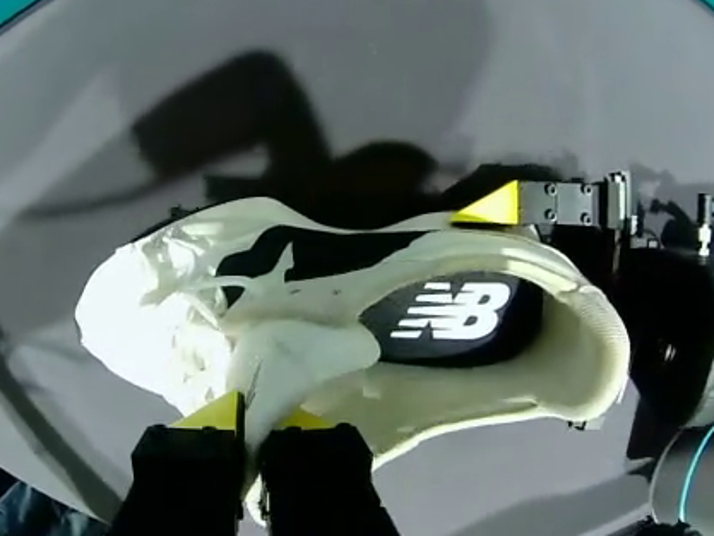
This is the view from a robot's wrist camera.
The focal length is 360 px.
Question: How far does the dark insole at (446,314) lie from the point of view of this shot? I need it in centimetres.
Answer: around 17.4 cm

Question: Work out how far point (315,141) is from the camera's viewpoint. I need it in centimetres.
Answer: around 19.4 cm

Question: Which is farther from the spot the photo was taken from, point (291,69) or point (444,497)?
Answer: point (444,497)

